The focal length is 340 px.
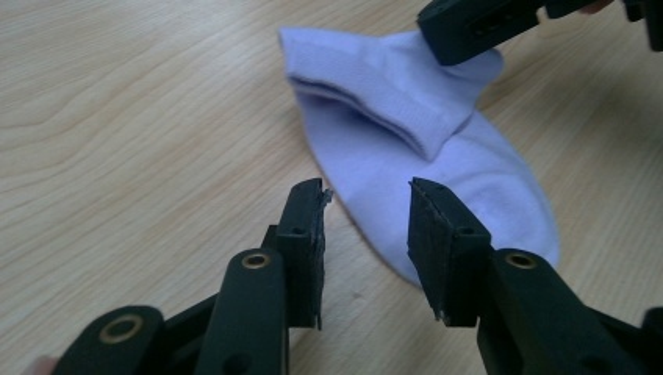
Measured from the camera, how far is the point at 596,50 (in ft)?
0.636

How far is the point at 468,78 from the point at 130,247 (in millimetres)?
148

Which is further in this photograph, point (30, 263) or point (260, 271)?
point (30, 263)

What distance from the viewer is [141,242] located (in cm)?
11.7

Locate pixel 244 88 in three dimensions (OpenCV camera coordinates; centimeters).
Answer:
(-4.1, -4.6, 15.8)

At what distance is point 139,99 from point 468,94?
0.145 metres

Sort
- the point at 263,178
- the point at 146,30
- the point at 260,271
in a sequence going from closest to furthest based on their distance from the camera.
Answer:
the point at 260,271
the point at 263,178
the point at 146,30

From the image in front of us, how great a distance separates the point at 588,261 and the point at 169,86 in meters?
0.188

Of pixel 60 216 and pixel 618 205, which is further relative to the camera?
pixel 618 205

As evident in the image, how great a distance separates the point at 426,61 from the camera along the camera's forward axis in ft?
0.477

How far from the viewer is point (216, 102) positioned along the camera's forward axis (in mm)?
153

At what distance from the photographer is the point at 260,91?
0.518ft

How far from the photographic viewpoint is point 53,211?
121 mm

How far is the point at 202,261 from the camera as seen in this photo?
116mm

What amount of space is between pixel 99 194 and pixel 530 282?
0.457ft

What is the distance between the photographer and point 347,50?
0.429 feet

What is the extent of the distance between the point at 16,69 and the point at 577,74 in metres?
0.278

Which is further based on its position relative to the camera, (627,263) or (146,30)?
(146,30)

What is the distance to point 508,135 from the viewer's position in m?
0.156

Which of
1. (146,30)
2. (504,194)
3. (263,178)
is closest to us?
(504,194)

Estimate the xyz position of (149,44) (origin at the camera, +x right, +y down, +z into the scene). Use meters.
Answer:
(-0.091, -0.072, 0.168)

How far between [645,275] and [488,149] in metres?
0.072

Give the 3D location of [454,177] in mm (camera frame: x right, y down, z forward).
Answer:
(43, -4, 119)
